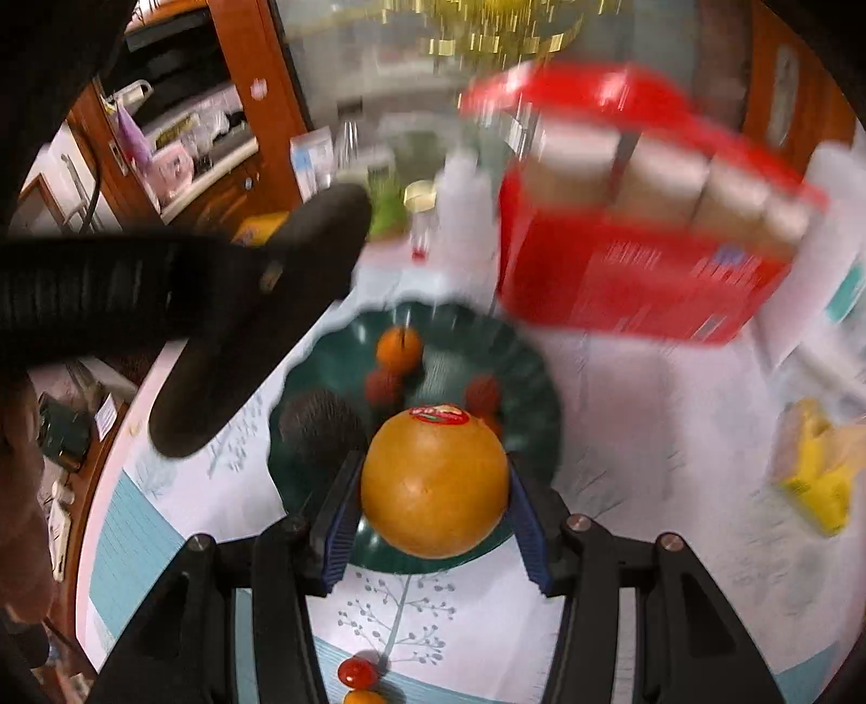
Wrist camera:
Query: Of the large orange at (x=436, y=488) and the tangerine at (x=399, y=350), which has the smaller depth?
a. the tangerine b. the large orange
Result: b
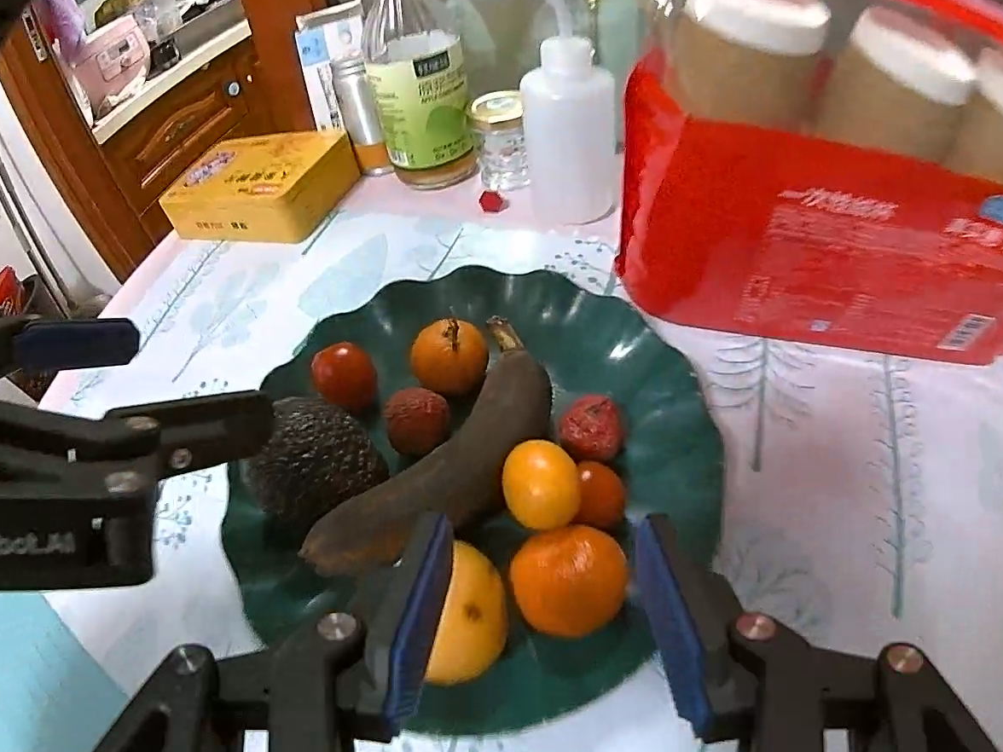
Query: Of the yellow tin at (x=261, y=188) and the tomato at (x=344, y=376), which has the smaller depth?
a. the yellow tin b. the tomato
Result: b
